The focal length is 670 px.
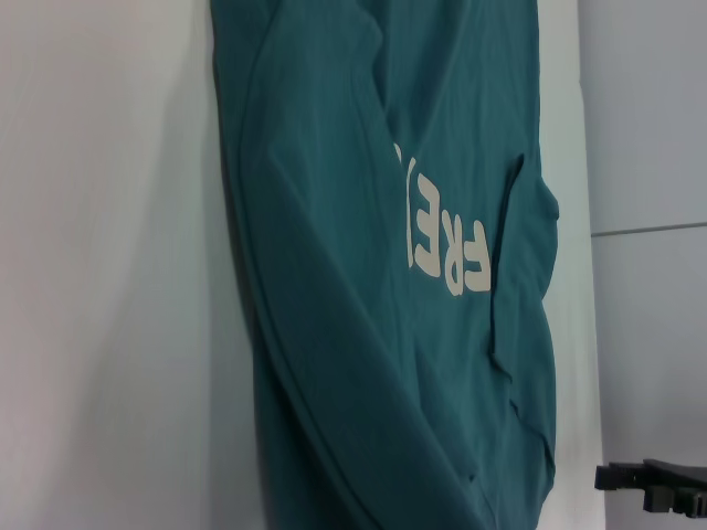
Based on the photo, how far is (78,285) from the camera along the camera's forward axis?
166 mm

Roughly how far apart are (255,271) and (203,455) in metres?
0.060

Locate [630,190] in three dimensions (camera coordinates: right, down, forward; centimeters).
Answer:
(38.0, -10.7, 91.1)

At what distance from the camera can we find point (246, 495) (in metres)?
0.219

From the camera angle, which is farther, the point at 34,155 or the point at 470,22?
the point at 470,22

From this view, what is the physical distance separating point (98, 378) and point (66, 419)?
0.042ft

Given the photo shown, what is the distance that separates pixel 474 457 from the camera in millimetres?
351

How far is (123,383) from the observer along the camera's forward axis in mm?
176

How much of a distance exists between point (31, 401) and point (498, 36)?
47.8cm

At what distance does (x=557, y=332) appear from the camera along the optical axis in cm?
66.3

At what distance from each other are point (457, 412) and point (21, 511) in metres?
0.263

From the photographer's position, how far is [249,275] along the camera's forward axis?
0.224 meters

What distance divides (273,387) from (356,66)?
13.8 cm

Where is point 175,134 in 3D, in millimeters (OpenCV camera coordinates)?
(-51, -40, 201)

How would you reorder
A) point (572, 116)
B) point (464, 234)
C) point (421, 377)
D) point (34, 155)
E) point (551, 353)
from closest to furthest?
point (34, 155)
point (421, 377)
point (464, 234)
point (551, 353)
point (572, 116)

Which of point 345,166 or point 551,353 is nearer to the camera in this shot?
point 345,166

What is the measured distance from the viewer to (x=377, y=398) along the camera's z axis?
9.16 inches

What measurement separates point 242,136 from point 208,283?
0.049 metres

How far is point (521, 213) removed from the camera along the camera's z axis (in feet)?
1.733

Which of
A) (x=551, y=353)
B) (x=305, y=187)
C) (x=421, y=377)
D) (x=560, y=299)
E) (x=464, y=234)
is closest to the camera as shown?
(x=305, y=187)

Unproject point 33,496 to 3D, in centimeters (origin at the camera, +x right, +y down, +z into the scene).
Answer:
(-7.0, 5.1, 15.1)

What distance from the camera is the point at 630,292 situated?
0.895 metres

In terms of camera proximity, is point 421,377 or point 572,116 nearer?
point 421,377
